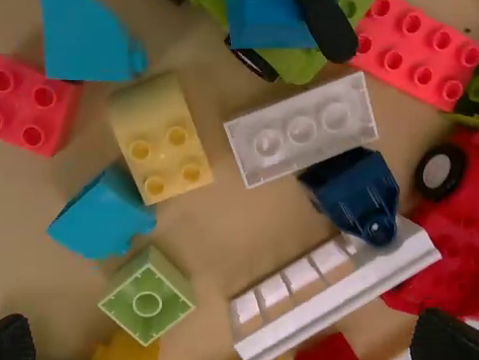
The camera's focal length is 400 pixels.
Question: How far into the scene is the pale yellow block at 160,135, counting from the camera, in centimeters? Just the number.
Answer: 16.8

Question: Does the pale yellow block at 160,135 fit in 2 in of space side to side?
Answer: Yes

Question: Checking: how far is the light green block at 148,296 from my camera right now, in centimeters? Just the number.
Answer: 18.9

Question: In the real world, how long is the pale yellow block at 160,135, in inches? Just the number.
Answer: 2.1

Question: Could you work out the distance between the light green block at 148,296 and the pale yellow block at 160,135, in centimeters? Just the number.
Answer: 7.8

